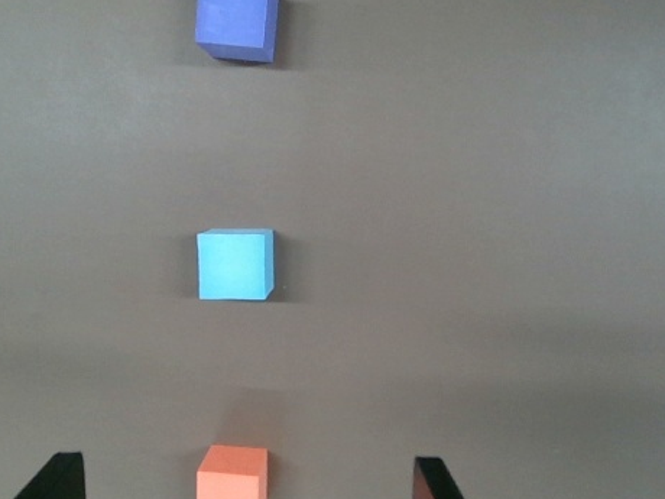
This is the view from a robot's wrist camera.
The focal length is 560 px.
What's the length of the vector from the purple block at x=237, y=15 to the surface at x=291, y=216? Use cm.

Around 18.6cm.

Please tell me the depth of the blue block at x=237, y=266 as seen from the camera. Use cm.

I'd estimate 49.6cm.

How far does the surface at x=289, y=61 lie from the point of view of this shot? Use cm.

52.9cm, roughly.

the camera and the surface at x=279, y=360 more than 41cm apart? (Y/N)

Y

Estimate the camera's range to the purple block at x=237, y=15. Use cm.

46.7cm, roughly.

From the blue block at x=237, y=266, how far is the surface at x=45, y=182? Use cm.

I'd say 22.8cm.

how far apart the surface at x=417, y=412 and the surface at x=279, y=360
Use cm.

Approximately 14.9cm.

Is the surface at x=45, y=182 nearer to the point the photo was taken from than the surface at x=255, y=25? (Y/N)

N

